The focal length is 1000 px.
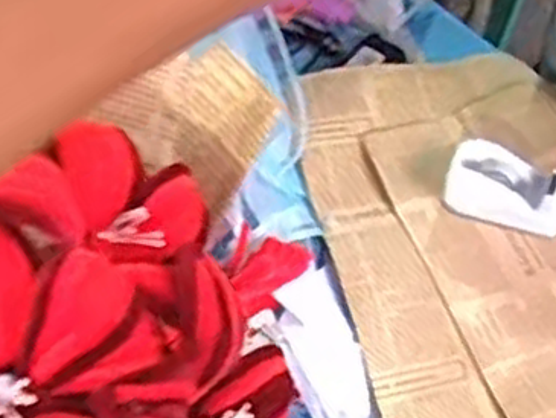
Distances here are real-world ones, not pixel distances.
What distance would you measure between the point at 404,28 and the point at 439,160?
0.509 ft

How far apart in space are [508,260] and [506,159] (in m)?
0.087

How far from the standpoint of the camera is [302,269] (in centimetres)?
80.4

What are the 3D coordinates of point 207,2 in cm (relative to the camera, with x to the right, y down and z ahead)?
(-1.3, -3.9, 18.9)

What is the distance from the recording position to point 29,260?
1.080 feet

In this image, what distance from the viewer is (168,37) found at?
0.188 metres

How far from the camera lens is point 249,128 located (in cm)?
41.9

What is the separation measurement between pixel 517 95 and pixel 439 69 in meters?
0.076

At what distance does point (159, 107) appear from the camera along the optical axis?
0.415 meters

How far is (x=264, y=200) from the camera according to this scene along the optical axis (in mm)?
832

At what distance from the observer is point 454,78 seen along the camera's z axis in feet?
3.071

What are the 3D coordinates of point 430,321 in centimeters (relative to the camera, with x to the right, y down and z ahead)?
(12.3, 9.0, 80.5)

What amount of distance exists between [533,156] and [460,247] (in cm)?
11.5

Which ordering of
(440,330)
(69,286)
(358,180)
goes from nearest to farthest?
(69,286), (440,330), (358,180)

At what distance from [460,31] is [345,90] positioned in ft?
0.524

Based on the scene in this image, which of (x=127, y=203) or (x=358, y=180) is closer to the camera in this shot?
(x=127, y=203)

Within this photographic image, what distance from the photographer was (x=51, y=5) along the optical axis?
179mm

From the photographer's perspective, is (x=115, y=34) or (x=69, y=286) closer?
(x=115, y=34)

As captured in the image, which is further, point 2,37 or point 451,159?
point 451,159

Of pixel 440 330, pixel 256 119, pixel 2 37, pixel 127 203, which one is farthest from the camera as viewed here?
pixel 440 330

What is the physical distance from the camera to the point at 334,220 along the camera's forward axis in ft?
2.825

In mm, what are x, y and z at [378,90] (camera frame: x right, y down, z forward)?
(92, -108, 911)

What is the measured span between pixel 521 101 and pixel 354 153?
0.165 m
